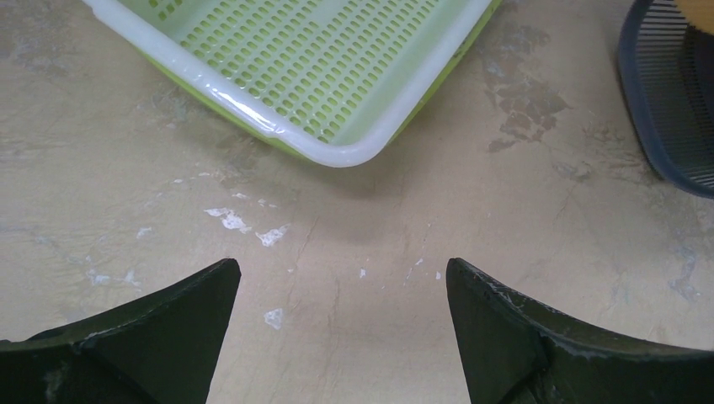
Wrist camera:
### Report fingertip-to-large olive-green slatted plastic container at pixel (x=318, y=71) range.
a) 13.8 centimetres b) 26.6 centimetres
b

